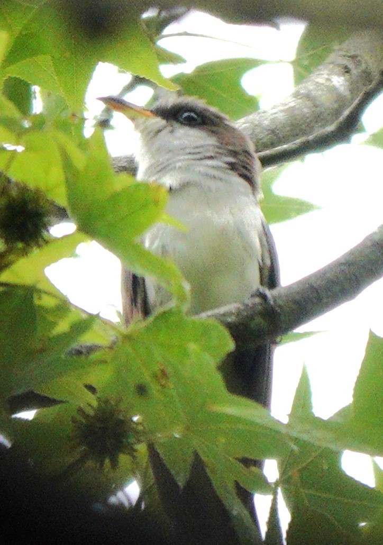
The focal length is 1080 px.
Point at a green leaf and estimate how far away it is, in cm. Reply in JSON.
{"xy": [190, 399], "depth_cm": 49.5}
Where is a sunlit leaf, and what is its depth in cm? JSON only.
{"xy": [121, 215], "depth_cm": 48.4}
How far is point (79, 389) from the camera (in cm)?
52.1
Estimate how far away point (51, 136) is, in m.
0.494
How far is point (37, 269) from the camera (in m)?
0.517
